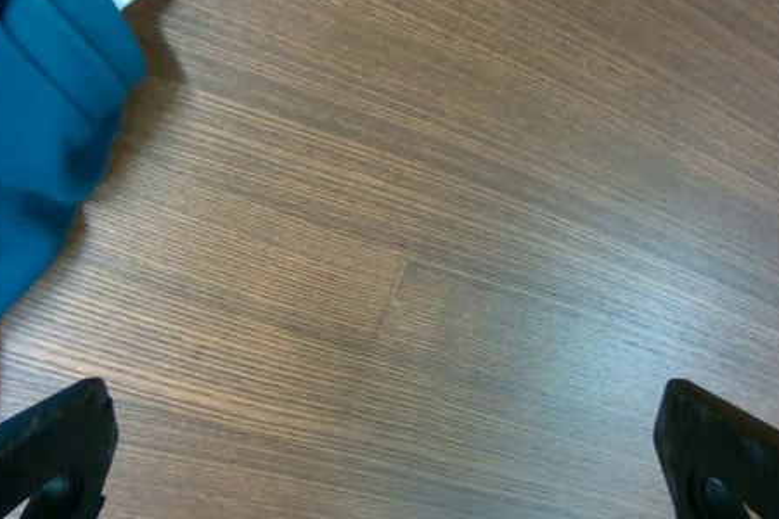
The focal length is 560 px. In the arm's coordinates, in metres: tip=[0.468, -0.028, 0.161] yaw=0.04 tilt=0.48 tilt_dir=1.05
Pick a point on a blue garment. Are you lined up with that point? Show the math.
Blue garment: pixel (21, 166)
Spot straight below the gripper: (288, 261)
Gap right in the image ≈ -0.094 m
Gap up in the image ≈ 0.042 m
Image right, in the arm's axes = (cos(yaw), sin(yaw)) = (cos(0.04), sin(0.04)) = (0.999, 0.040)
Image up, in the arm's axes = (-sin(yaw), cos(yaw)) = (-0.040, 0.999)
Move = gap right · image right + gap up · image up = -0.094 · (0.999, 0.040) + 0.042 · (-0.040, 0.999) = (-0.096, 0.038) m
Target = tip + move = (0.468, -0.028) + (-0.096, 0.038) = (0.372, 0.010) m
Length of the move = √((-0.096)² + 0.038²) = 0.103 m
Lined up (within 0.02 m)? 0.103 ≥ 0.02, so no
